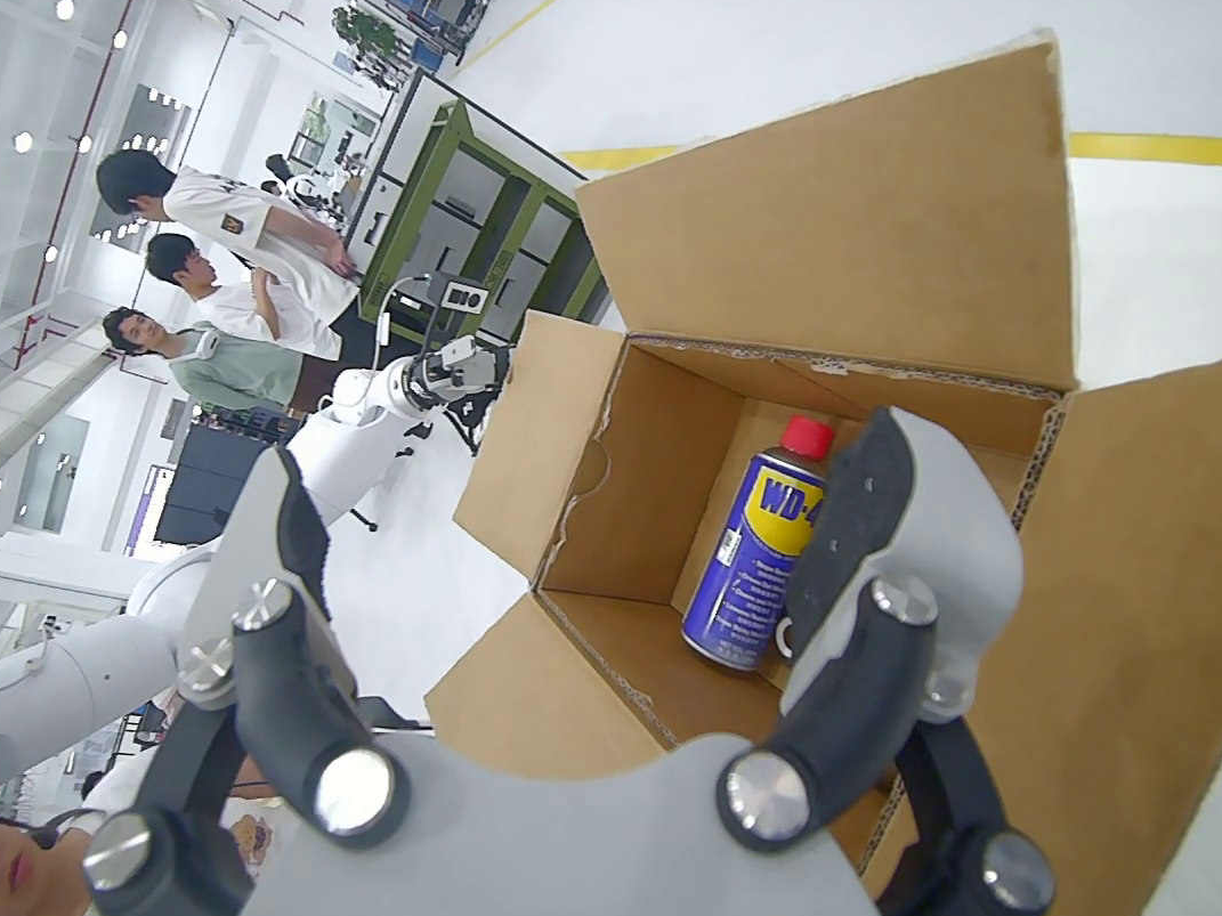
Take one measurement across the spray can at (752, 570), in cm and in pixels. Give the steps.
Real size ≈ 19.1 cm
Opposite edges: (714, 661), (817, 422)
Size in pixels = √((817 − 714)² + (661 − 422)²) = 260 px
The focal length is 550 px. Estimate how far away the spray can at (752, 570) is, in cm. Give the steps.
Distance from the camera = focal length × real size / size in pixels = 550 × 19.1 / 260 = 40.4 cm
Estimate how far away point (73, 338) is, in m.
5.707
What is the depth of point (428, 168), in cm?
158.3
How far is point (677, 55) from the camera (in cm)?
215.8
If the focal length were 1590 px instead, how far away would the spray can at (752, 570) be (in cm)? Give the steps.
Distance from the camera = focal length × real size / size in pixels = 1590 × 19.1 / 260 = 116.8 cm
